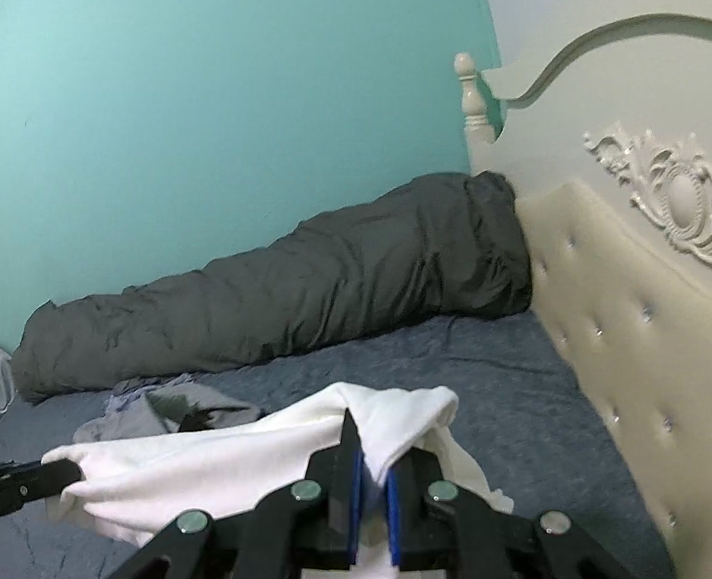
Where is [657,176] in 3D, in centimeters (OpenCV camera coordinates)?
(30.9, -12.7, 26.8)

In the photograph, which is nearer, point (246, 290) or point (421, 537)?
point (421, 537)

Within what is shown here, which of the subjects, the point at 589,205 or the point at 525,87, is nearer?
the point at 589,205

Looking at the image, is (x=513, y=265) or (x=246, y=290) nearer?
(x=513, y=265)

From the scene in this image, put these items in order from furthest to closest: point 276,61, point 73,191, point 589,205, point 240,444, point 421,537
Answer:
point 73,191 → point 276,61 → point 589,205 → point 240,444 → point 421,537

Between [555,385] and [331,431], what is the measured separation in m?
0.57

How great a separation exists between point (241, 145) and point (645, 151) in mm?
916

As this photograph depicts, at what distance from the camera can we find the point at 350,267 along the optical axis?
2.609 feet

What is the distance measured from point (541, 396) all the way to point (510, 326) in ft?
0.62

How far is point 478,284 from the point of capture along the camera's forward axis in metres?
0.69

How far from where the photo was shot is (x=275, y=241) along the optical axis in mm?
1039

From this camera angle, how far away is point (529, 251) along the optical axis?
2.187ft

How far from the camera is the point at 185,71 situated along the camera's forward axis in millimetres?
793

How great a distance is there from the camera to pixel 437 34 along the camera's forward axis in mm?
760

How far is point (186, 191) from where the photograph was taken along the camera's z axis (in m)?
0.96

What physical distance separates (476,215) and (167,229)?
88.2 cm

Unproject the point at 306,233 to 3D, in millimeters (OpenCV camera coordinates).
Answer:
(-127, -146, 932)

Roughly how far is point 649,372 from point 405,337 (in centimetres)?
53.0

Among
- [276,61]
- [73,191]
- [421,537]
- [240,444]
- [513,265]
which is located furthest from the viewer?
[73,191]

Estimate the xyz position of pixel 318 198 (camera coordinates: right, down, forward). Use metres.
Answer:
(-0.103, -0.252, 0.987)

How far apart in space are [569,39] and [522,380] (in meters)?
0.55

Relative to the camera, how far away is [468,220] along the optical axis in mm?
688

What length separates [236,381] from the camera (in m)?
0.82
